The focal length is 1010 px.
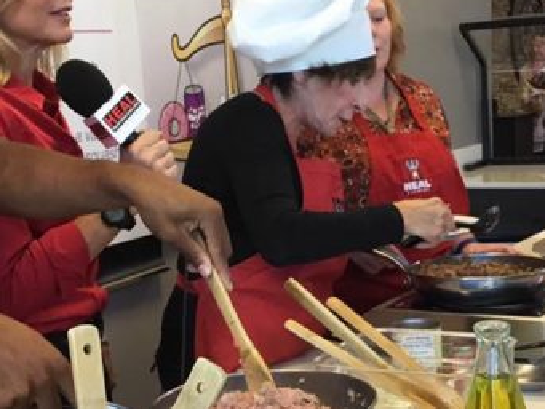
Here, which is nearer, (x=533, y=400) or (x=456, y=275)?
(x=533, y=400)

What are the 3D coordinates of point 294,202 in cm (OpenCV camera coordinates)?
(5, 0, 211)

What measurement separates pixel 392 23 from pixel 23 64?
1080 mm

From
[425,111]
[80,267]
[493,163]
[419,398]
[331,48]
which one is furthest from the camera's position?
[493,163]

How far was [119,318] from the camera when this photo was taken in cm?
344

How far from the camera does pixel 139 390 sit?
11.6ft

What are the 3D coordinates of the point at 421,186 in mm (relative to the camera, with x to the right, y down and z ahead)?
(378, -46, 2575)

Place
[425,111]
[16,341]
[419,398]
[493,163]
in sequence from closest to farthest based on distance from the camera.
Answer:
[16,341] → [419,398] → [425,111] → [493,163]

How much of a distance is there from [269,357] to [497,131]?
4069 mm

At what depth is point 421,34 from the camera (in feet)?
17.5

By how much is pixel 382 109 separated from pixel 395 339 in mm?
1118

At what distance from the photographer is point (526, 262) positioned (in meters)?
2.03

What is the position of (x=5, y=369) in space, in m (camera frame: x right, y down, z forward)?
(-0.27, 0.17, 1.02)

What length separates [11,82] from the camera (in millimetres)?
2011

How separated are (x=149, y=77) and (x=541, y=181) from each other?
2124 mm

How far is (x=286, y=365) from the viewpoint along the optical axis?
1796 millimetres

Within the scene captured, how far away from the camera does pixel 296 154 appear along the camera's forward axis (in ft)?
7.52

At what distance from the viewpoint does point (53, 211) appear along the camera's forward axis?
163 centimetres

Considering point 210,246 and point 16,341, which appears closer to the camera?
point 16,341

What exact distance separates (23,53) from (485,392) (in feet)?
4.11

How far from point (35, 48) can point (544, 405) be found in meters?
1.23

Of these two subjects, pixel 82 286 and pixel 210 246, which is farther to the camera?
pixel 82 286

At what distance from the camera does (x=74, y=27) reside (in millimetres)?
3028
